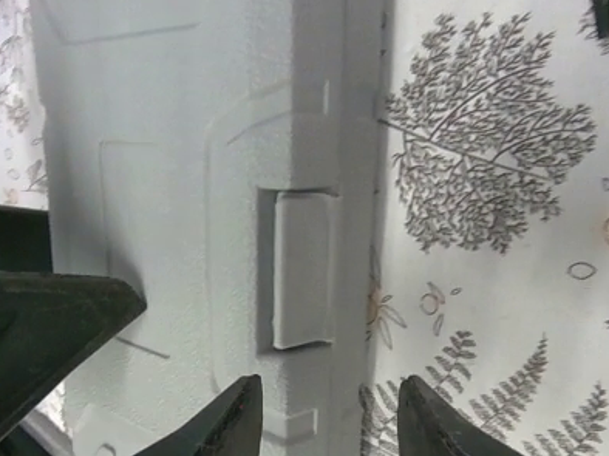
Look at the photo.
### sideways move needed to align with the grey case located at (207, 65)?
Maybe 3.1 centimetres to the left.

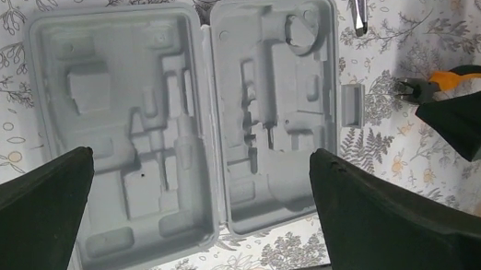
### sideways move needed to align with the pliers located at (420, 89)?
Maybe 22.8 centimetres to the right.

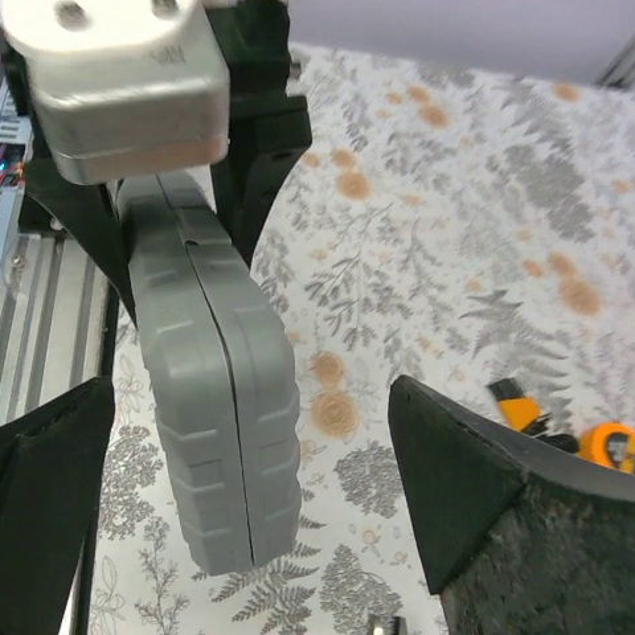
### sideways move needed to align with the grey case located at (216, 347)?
Maybe 1.0 centimetres to the left.

